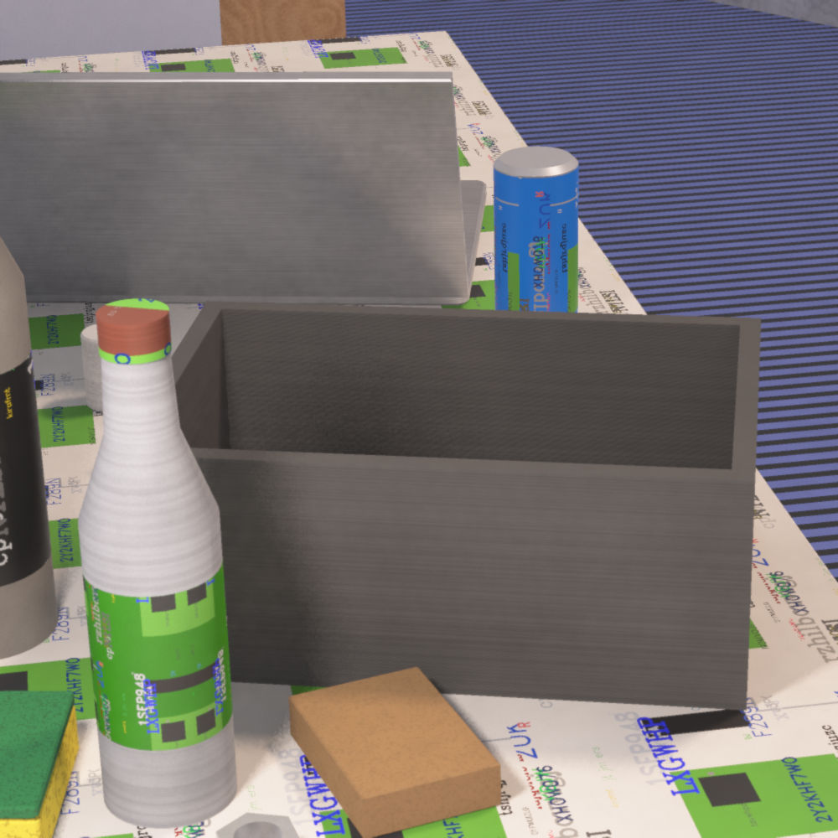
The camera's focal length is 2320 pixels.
The width of the bottle @ x=154, y=591 is 0.06 metres.
Comparing the bottle @ x=154, y=591 with the laptop @ x=237, y=188, the object at greater depth is the laptop.
End to end, the bottle @ x=154, y=591 spans about 0.24 metres.
As the crow flies, the bottle @ x=154, y=591 to the laptop @ x=237, y=188 is 0.57 metres.
